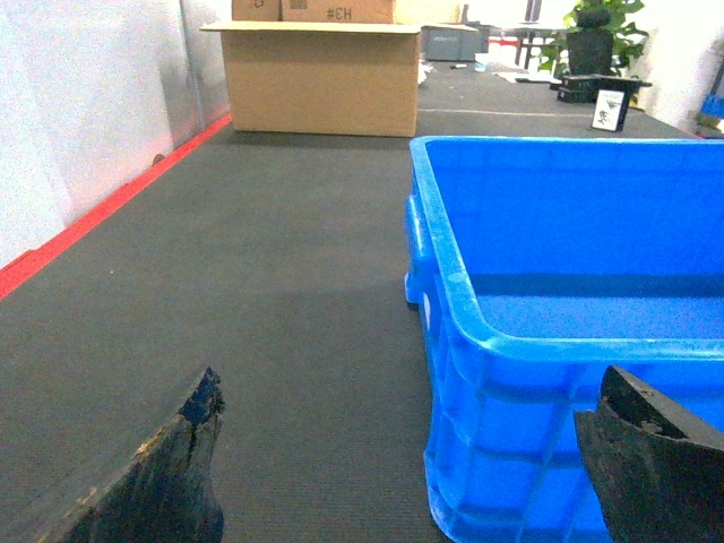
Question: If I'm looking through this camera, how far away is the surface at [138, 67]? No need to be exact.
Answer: Approx. 88cm

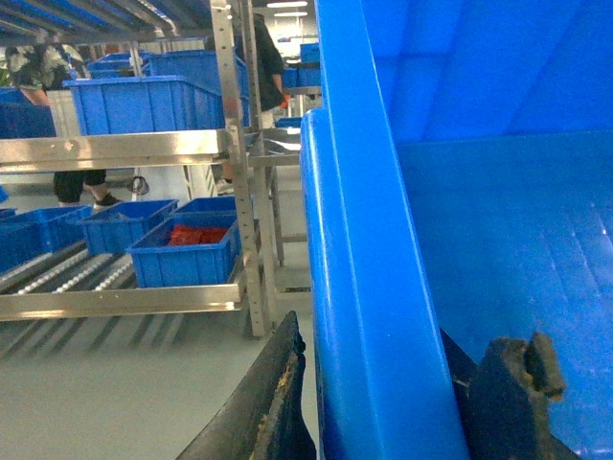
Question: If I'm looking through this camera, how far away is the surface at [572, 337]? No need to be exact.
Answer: Approx. 22cm

